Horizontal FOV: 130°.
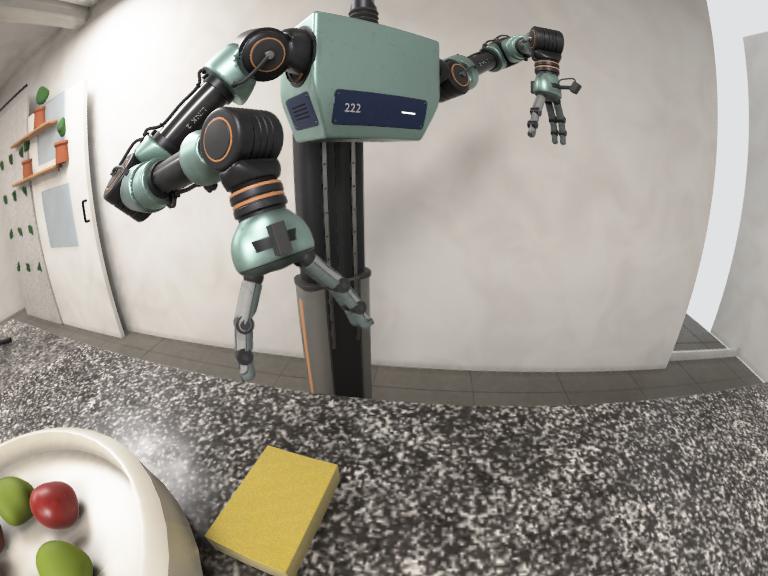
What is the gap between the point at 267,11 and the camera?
4.631ft

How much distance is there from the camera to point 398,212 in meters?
1.786

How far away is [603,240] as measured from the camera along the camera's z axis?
1666mm

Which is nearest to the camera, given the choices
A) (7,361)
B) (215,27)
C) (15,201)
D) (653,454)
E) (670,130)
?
(653,454)

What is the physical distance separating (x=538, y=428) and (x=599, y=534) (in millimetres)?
182

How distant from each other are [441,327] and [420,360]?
274 mm

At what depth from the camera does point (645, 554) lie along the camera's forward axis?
0.200m

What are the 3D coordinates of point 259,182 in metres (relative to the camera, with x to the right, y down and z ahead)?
(-0.123, -0.104, 0.309)

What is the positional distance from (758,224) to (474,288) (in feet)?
9.345

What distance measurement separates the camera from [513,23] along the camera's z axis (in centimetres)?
130.1

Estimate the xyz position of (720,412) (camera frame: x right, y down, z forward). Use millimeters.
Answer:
(591, 219, 354)

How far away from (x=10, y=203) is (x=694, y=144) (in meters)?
6.070

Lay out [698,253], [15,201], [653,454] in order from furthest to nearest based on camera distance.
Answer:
[15,201] → [698,253] → [653,454]

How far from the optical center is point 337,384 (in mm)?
1007

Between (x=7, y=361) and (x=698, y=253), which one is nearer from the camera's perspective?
(x=7, y=361)

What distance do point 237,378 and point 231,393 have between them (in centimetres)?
170.8

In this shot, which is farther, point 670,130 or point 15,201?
point 15,201

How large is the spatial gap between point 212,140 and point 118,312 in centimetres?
309.6

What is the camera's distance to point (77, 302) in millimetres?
2284

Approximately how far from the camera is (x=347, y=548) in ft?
0.864

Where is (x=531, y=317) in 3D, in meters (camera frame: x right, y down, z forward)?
(0.889, 0.178, 1.906)

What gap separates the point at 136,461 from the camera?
0.246 metres

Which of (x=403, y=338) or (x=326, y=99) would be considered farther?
(x=403, y=338)
